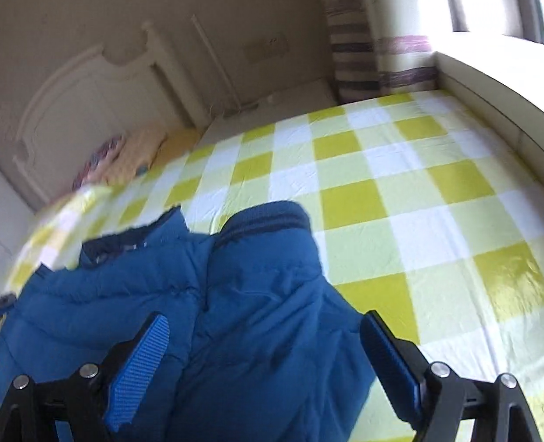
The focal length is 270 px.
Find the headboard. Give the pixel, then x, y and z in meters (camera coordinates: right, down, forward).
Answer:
(90, 94), at (-0.877, -0.642, 0.994)

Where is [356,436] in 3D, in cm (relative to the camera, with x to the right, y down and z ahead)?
(5.0, 12.1, 11.2)

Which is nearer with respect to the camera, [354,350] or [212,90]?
[354,350]

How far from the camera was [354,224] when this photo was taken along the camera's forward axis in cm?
22.7

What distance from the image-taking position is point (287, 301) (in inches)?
6.76

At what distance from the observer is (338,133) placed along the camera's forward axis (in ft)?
1.116

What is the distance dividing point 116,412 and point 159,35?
120.6 cm

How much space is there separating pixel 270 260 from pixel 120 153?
1.113 meters

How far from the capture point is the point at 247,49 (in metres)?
0.922

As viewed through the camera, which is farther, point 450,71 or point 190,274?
point 450,71

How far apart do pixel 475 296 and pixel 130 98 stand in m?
1.341

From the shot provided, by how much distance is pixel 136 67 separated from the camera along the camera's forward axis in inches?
36.72

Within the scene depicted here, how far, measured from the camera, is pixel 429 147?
0.854 feet

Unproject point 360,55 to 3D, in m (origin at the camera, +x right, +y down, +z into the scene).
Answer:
(0.253, -0.479, 0.637)

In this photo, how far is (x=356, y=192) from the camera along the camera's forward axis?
255 mm

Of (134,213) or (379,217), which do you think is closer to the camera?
(379,217)

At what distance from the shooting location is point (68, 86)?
947mm

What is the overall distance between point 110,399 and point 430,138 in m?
0.352

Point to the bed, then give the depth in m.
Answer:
(419, 199), 0.218 m
